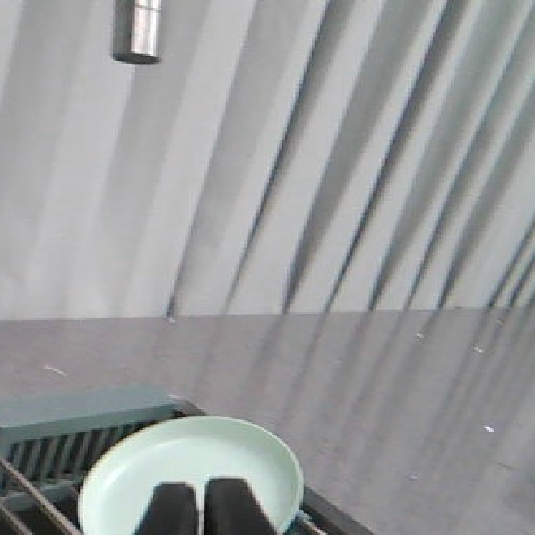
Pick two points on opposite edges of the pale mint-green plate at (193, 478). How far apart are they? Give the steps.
Real span: about 18.2 cm
Edge pixels: (81, 491), (299, 467)
Span in the image = sqrt((299 - 81)^2 + (491 - 467)^2) = 219 px
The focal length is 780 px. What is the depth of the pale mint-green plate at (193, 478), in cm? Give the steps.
Depth = focal length * real span / span in the image = 780 * 18.2 / 219 = 64.8 cm
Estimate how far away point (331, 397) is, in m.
0.877
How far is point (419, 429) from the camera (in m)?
0.867
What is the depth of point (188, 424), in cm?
70.8
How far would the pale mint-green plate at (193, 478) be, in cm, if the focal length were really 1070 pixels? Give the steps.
Depth = focal length * real span / span in the image = 1070 * 18.2 / 219 = 88.9 cm
